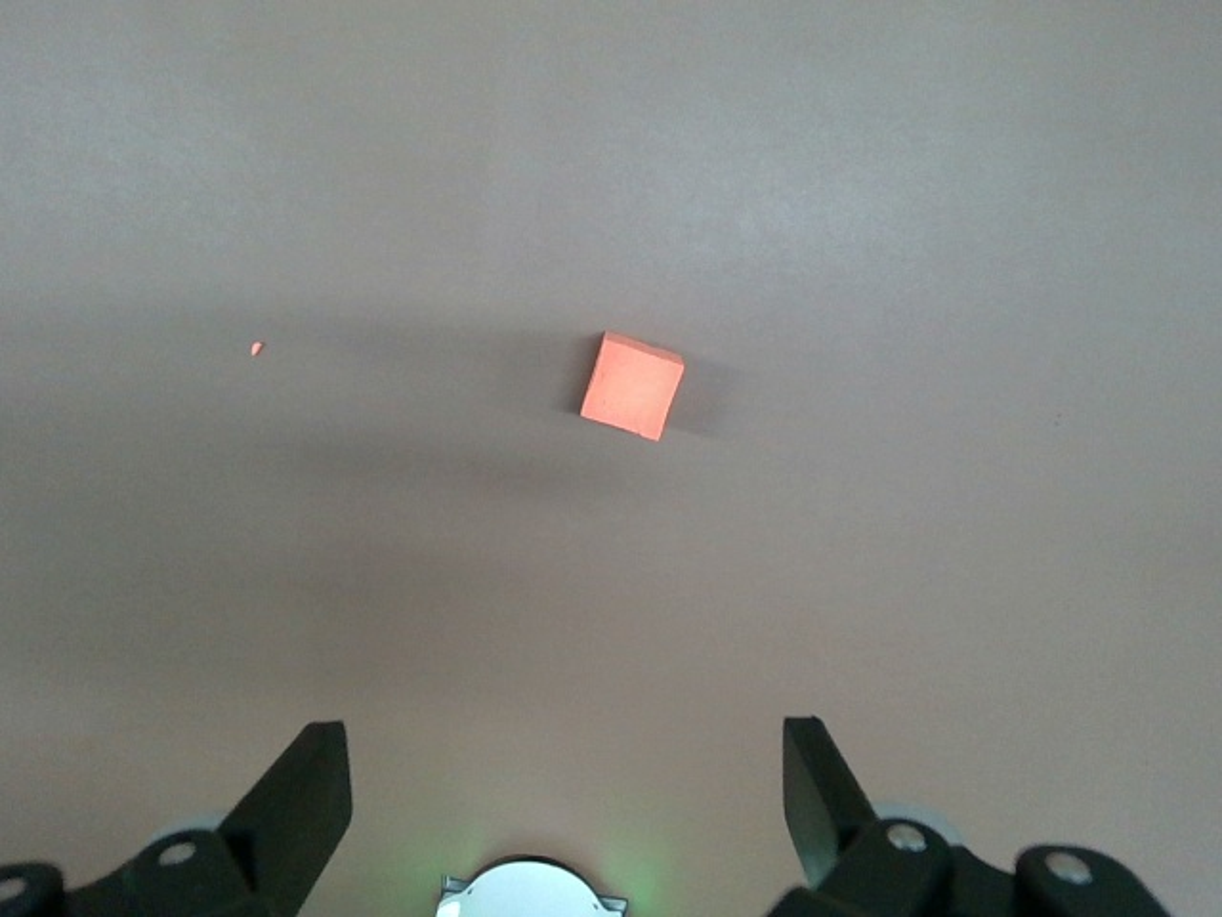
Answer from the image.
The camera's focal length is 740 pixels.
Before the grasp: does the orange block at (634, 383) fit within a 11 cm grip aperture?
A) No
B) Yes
B
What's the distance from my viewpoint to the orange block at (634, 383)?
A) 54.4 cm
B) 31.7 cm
A
